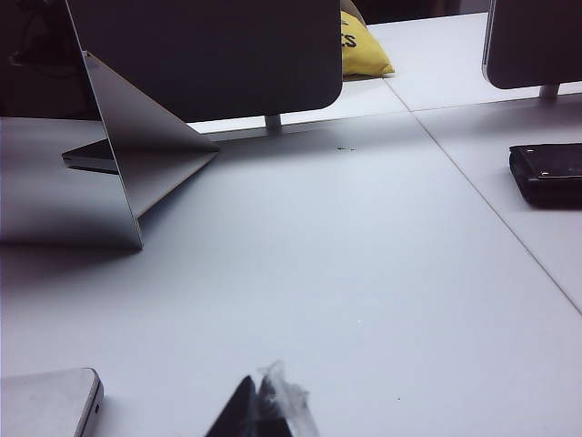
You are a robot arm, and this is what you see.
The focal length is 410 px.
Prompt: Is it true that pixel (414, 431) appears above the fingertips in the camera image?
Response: No.

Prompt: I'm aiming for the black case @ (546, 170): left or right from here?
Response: Right, as far as I can tell.

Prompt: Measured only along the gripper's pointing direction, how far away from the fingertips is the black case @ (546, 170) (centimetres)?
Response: Around 29.5 centimetres to go.

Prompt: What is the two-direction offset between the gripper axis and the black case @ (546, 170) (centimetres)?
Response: Shift 23.6 centimetres to the right and 8.3 centimetres down.

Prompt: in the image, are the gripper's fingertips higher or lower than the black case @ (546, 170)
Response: In the image, the gripper's fingertips appear lower than the black case @ (546, 170).

